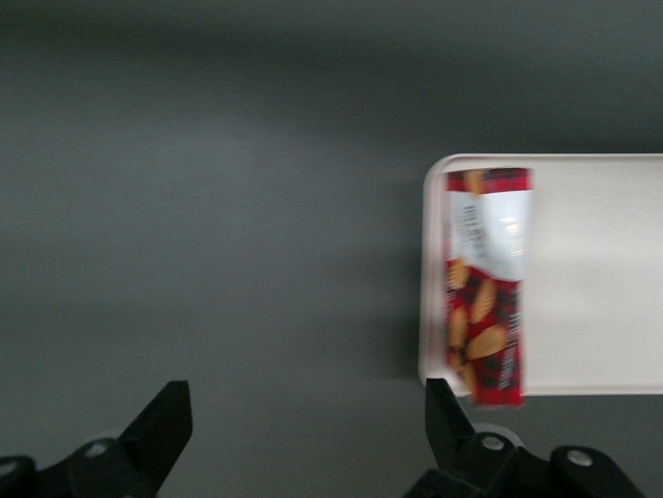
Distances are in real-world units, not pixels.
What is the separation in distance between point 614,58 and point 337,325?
39.5 centimetres

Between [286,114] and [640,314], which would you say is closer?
[286,114]

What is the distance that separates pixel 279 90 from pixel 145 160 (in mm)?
157

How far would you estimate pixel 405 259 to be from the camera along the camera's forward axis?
1.423 ft

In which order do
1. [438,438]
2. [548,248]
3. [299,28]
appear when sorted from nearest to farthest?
[438,438], [299,28], [548,248]

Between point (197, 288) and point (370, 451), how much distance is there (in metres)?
0.273

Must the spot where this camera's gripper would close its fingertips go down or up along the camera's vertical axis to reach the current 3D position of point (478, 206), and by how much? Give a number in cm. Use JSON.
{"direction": "up", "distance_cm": 9.3}

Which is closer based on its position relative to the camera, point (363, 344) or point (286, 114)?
point (286, 114)

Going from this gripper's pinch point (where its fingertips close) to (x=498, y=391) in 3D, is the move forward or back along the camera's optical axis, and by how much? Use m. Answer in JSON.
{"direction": "forward", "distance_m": 0.193}

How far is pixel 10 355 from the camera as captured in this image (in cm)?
44.8

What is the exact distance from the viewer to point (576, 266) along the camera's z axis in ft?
1.418

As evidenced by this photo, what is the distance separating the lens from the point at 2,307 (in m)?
0.440

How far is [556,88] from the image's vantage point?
0.408 meters

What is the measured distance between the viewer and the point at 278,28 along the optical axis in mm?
400

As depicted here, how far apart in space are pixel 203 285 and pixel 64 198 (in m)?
0.172

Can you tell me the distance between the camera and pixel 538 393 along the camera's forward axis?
452 millimetres

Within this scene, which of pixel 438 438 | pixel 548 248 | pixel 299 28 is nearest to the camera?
pixel 438 438

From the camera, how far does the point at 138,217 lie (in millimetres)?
426

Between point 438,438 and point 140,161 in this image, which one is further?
point 140,161

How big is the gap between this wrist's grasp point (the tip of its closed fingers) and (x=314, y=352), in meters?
0.291

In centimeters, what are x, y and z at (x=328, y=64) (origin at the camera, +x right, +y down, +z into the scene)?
(-0.6, -19.2, 40.5)

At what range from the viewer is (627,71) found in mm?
406

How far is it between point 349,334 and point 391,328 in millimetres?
46

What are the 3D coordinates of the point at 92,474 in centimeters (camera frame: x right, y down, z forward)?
(-5.6, 5.1, 9.3)

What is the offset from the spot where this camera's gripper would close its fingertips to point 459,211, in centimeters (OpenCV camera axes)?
(13.2, -9.4, 22.2)

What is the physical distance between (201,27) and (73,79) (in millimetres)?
142

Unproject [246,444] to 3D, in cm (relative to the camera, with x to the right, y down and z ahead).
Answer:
(-10.3, 22.1, 46.5)
